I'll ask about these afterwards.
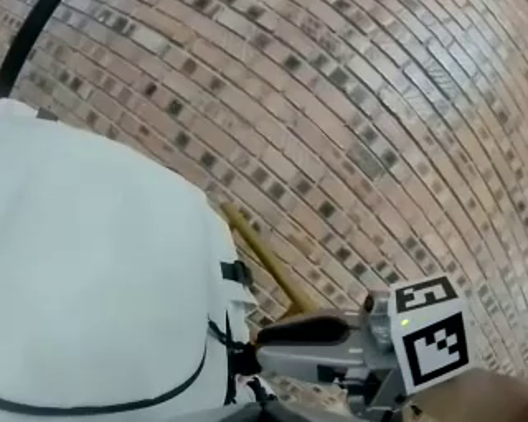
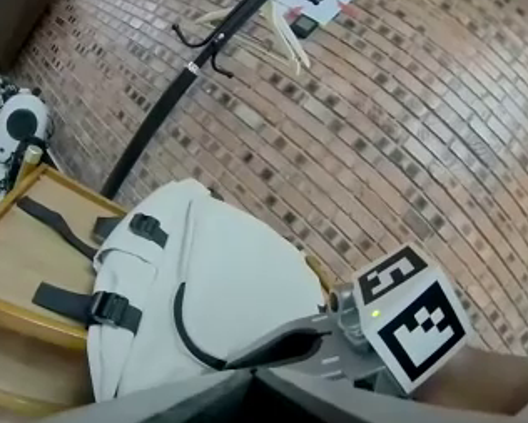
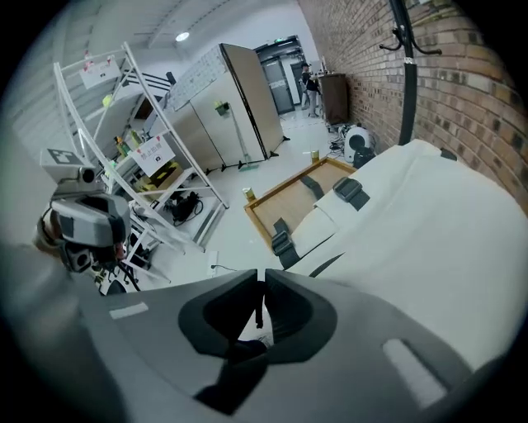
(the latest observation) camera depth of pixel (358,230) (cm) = 11.6
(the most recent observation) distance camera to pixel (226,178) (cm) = 200.4
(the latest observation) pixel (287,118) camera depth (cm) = 373.4
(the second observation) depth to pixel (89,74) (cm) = 122.9
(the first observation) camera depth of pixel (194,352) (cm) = 20.2
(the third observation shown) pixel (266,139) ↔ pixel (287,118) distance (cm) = 291.6
